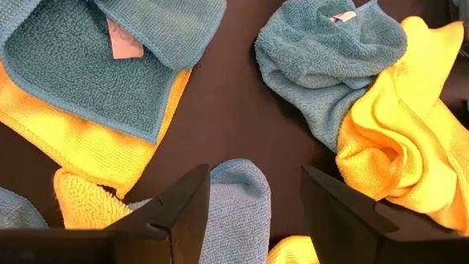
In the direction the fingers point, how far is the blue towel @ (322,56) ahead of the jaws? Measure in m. 0.140 m.
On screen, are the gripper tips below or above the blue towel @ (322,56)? Below.
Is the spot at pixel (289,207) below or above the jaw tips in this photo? Below.
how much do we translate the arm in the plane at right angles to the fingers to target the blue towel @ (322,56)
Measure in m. 0.066 m right, 0.033 m up.
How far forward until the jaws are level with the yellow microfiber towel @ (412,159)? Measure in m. 0.110 m.
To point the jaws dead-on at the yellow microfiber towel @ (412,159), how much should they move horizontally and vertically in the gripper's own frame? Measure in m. 0.143 m right, 0.050 m down.
